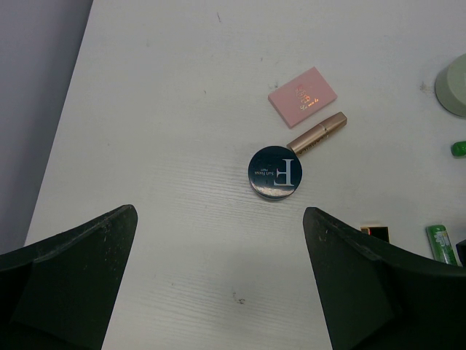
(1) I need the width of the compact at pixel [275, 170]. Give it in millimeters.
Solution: 62
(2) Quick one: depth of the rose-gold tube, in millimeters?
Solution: 345
